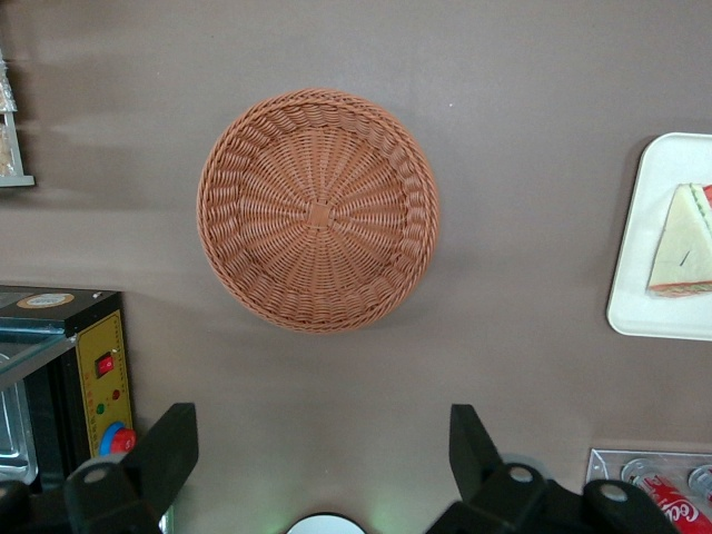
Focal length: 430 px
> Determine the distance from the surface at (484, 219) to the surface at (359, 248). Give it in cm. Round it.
around 17 cm
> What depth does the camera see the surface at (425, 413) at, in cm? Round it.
around 64 cm
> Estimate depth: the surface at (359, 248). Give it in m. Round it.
around 0.57 m
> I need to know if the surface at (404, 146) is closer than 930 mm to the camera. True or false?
true
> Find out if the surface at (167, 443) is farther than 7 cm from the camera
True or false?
true
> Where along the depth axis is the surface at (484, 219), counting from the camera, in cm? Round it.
around 57 cm
